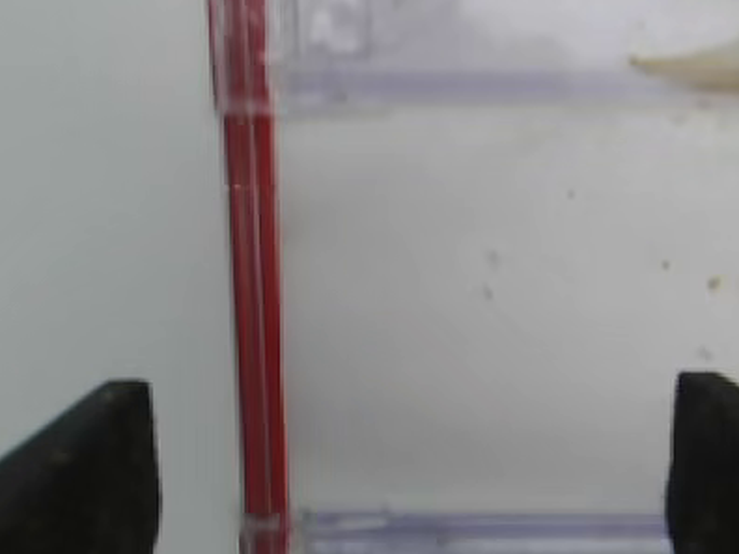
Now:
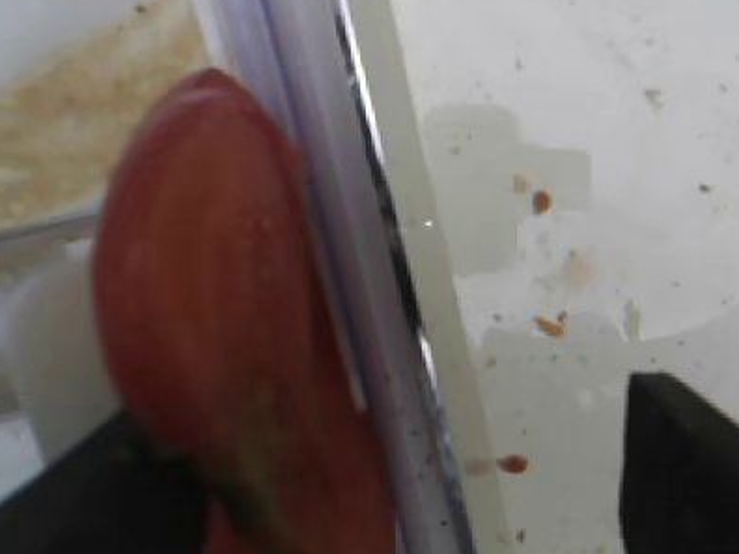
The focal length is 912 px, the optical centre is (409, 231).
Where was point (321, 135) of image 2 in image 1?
out of view
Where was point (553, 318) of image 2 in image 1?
out of view
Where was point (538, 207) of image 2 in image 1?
out of view
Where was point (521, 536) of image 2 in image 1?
out of view
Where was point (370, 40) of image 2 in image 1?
out of view
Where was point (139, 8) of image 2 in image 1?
out of view
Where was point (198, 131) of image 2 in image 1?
out of view
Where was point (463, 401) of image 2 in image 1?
out of view
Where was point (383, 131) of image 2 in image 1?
out of view
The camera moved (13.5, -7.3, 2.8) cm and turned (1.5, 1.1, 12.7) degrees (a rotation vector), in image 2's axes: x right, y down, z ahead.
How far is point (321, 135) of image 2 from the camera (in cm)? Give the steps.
Same point in image 1: out of view, so can't triangulate
Estimated depth ≈ 16.5 cm
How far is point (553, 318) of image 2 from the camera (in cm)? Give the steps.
Same point in image 1: out of view, so can't triangulate
Estimated depth ≈ 17.8 cm
